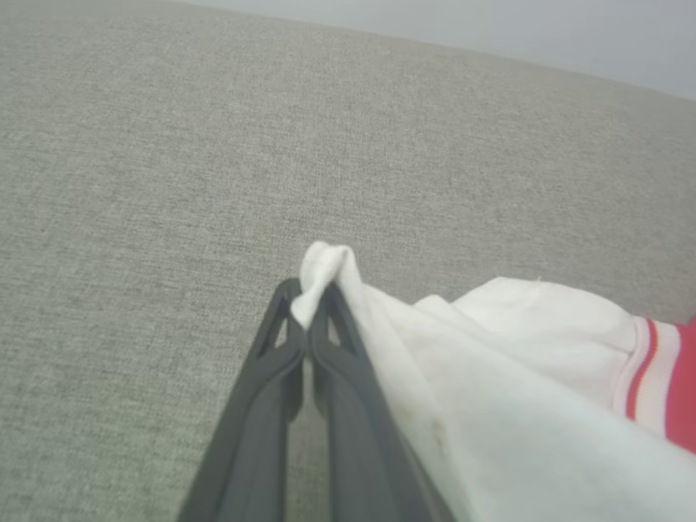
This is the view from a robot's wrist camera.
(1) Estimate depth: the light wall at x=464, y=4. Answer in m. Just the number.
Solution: 0.501
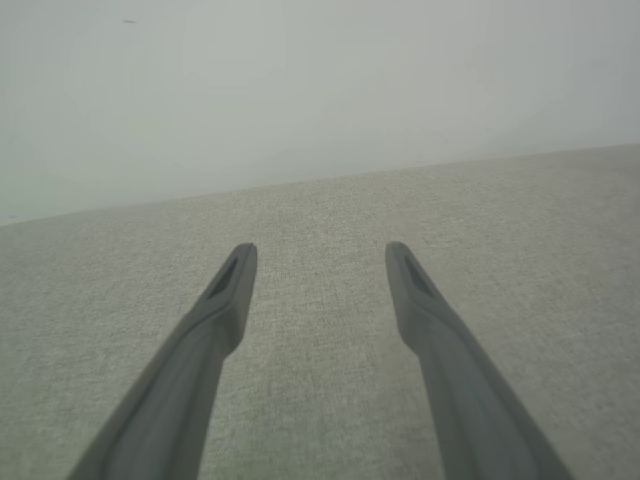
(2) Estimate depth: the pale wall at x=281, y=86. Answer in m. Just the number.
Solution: 0.432
